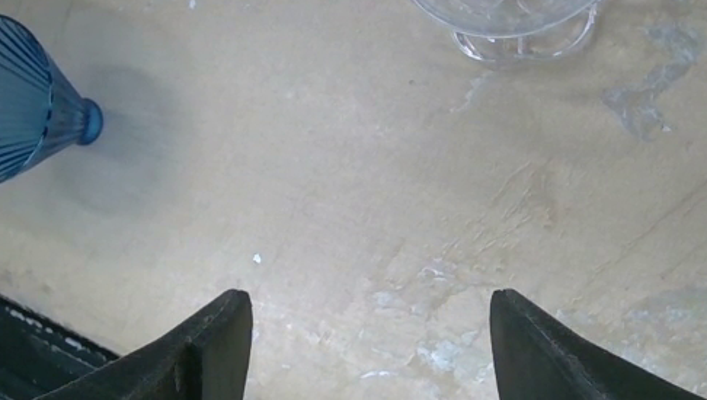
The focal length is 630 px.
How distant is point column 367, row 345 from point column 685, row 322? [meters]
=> 0.170 meters.
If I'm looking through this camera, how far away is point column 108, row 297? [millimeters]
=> 421 millimeters.
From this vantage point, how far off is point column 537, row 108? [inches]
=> 13.2 inches.
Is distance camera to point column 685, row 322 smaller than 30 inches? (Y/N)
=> Y.
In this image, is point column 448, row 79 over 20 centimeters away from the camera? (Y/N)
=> Y.
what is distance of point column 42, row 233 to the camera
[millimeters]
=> 440 millimeters.
